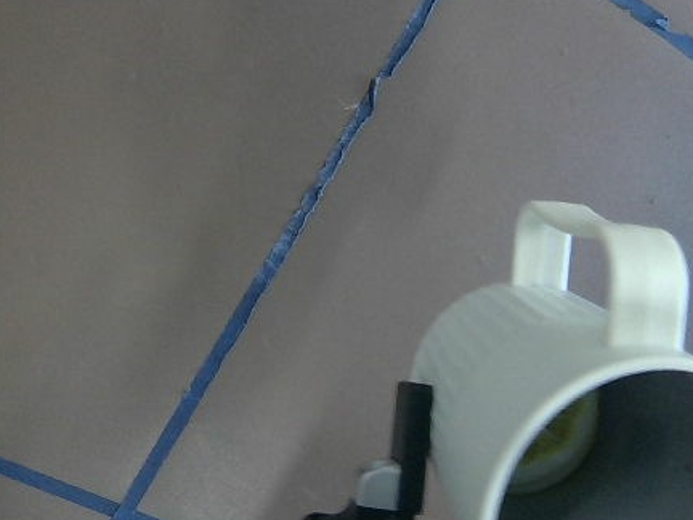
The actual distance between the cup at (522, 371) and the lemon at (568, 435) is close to 73 millimetres.
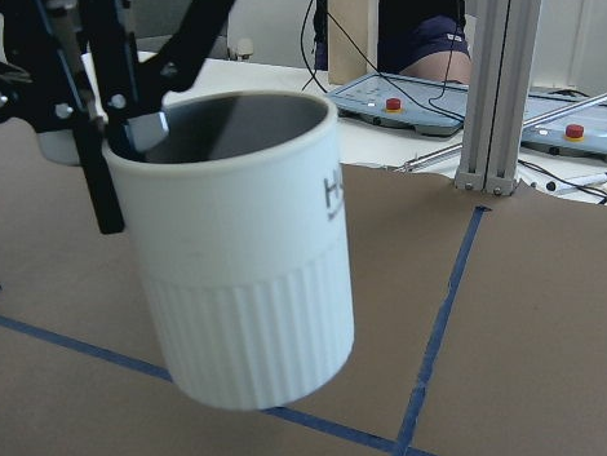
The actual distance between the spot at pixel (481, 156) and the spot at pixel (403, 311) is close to 239 millimetres.
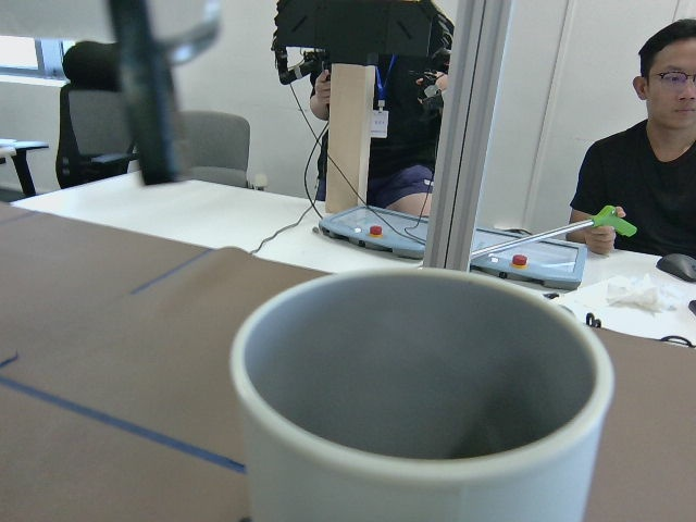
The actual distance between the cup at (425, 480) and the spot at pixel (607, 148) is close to 1616 millimetres.
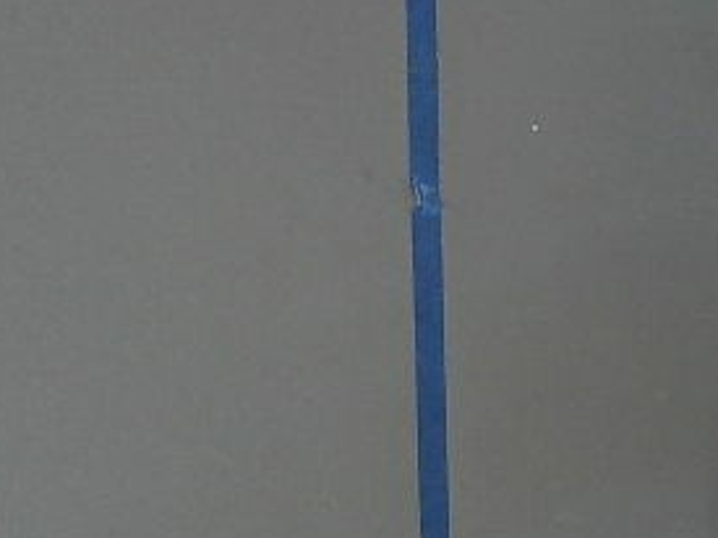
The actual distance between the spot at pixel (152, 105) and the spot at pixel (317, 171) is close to 58 millimetres.
